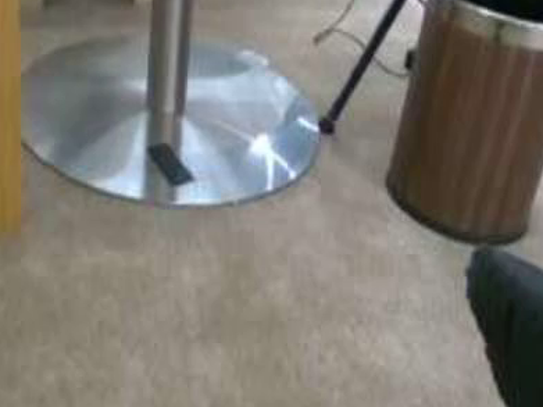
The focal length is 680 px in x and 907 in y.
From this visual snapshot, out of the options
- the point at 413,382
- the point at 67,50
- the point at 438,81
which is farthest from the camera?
the point at 67,50

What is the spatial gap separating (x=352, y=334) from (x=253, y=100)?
0.498 metres

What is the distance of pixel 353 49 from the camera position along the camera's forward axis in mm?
1548

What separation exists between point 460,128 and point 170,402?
0.521m

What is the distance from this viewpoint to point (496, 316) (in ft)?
0.395

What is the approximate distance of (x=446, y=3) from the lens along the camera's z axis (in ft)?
3.278

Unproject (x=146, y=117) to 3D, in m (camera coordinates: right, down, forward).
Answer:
(-0.212, -0.109, 1.134)

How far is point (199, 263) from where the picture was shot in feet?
2.945

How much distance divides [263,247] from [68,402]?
1.133ft

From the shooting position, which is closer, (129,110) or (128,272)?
(128,272)

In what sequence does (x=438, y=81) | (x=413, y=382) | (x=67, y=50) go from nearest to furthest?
(x=413, y=382)
(x=438, y=81)
(x=67, y=50)

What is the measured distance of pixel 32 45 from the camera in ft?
4.290

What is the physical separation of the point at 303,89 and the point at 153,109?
321 mm

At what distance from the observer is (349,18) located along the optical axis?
167.8 centimetres

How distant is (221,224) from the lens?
0.972 m

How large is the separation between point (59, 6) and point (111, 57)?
29.1cm

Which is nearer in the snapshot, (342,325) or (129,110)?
(342,325)

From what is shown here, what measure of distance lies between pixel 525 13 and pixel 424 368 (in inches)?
18.27

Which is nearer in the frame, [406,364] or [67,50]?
[406,364]

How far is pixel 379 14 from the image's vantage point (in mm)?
1746

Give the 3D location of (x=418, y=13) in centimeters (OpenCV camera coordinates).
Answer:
(33.8, -33.7, 172.7)

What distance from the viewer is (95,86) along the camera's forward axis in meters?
1.180

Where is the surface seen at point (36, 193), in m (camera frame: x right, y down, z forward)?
(-0.337, -0.012, 0.941)
